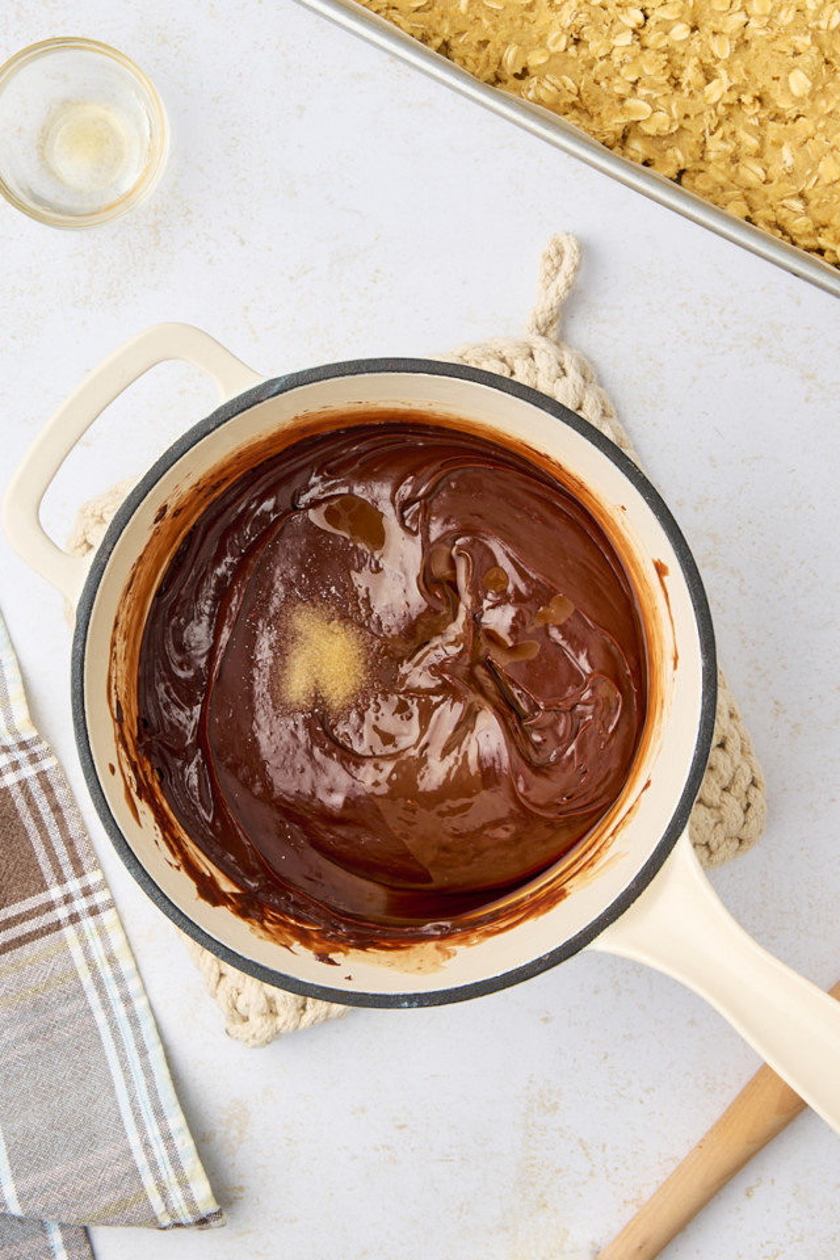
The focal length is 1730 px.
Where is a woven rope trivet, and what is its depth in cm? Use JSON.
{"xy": [731, 739], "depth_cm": 60.6}
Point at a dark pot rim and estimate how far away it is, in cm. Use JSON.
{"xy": [691, 584], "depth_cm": 51.1}
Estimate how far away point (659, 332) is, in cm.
62.5
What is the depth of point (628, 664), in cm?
56.5
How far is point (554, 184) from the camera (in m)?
0.623
